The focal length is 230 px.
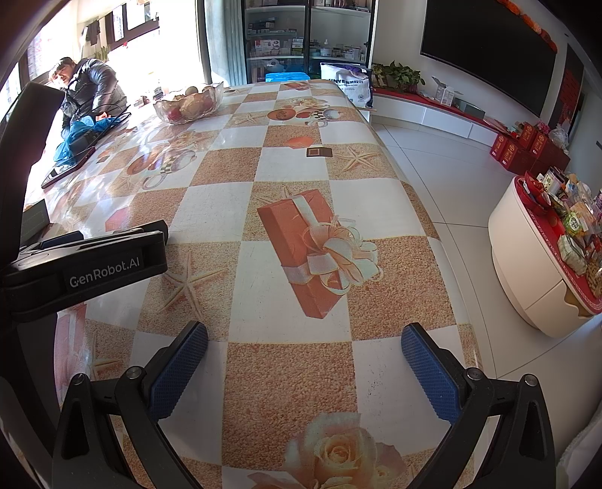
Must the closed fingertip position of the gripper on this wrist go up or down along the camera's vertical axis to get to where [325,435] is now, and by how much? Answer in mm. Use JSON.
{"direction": "down", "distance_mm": 43}

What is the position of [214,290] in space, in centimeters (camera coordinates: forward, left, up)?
(12.6, 5.1, -1.9)

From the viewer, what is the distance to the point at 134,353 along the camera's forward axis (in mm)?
99

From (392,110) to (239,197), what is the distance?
1870 mm

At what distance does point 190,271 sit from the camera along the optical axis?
0.133 metres

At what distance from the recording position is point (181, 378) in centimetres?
7.5

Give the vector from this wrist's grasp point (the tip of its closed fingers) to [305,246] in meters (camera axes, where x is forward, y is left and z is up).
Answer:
(0.015, 0.000, 0.043)

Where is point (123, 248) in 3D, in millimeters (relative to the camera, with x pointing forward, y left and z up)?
(77, 76, 4)

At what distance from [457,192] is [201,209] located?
138.1 cm

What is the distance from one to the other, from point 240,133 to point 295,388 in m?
0.271

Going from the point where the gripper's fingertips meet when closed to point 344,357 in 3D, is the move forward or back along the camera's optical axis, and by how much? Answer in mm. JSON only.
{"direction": "back", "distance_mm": 26}

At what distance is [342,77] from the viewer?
1175mm

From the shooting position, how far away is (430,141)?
1.464m

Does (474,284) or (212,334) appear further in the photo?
(474,284)

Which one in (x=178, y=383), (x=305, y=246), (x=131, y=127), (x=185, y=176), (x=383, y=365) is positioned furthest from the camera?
(x=131, y=127)

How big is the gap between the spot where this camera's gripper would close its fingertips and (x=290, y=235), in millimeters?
55

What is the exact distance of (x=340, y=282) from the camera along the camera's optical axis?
0.420 feet

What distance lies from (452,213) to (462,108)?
1414 millimetres

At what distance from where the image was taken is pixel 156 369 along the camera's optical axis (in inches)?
2.49

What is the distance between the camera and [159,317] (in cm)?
11.4

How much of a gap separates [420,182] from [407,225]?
46.60 inches

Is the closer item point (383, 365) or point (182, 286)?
point (383, 365)

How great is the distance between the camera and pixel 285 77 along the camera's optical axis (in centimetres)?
105.8

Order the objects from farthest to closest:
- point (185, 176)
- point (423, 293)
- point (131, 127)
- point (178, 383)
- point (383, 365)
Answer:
point (131, 127) > point (185, 176) > point (423, 293) > point (383, 365) > point (178, 383)

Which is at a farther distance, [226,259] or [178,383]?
[226,259]

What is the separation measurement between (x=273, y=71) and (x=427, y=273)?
1.865 meters

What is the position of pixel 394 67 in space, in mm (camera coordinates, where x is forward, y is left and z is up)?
(1317, -746, 1553)
